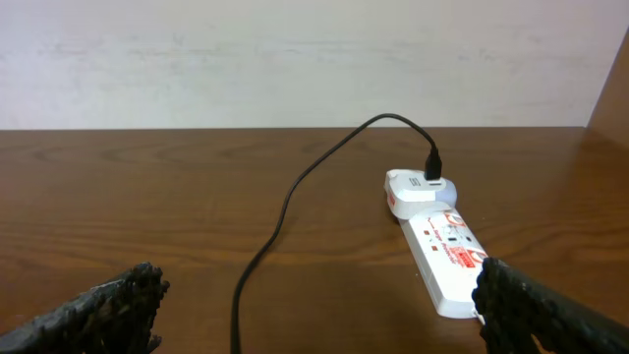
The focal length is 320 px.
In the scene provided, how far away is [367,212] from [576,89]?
20.34 inches

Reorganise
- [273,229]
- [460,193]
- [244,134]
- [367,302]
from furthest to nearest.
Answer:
[244,134] > [460,193] > [273,229] > [367,302]

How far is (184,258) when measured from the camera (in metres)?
0.327

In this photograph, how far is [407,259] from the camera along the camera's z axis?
0.321 m

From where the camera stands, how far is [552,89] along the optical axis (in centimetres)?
58.9

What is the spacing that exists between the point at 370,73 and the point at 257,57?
0.650ft

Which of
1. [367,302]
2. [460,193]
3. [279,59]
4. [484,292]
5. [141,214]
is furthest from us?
[279,59]

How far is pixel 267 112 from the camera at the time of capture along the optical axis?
0.600 meters

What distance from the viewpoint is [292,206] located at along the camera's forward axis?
1.315ft

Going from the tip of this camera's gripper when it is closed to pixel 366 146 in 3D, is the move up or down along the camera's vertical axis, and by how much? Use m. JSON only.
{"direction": "up", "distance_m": 0.084}

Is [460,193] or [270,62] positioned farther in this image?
[270,62]

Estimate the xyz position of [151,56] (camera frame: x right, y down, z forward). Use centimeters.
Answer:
(-27.2, -20.2, 54.0)

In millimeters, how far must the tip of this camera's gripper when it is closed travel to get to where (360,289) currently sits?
212

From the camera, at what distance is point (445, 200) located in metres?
0.342

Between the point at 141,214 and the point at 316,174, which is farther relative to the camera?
the point at 316,174

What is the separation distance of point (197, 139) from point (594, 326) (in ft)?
1.910

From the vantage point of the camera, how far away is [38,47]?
52.7 cm

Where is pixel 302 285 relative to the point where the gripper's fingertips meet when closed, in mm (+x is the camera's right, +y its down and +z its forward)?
(-8, 68, 202)

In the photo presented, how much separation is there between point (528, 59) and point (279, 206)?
20.23 inches

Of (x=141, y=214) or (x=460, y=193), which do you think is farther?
(x=460, y=193)

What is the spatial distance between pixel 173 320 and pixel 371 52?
1.605 ft

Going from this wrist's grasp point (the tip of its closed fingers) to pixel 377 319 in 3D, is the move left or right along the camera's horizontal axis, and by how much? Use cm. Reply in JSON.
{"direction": "right", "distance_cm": 5.5}

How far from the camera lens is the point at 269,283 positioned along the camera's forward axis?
0.298 meters

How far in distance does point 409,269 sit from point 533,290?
0.812 feet

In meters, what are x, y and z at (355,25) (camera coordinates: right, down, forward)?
(0.072, -0.248, 0.525)

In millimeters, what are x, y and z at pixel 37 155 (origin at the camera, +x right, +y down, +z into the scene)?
(-461, -33, 532)

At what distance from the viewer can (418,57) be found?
1.819 ft
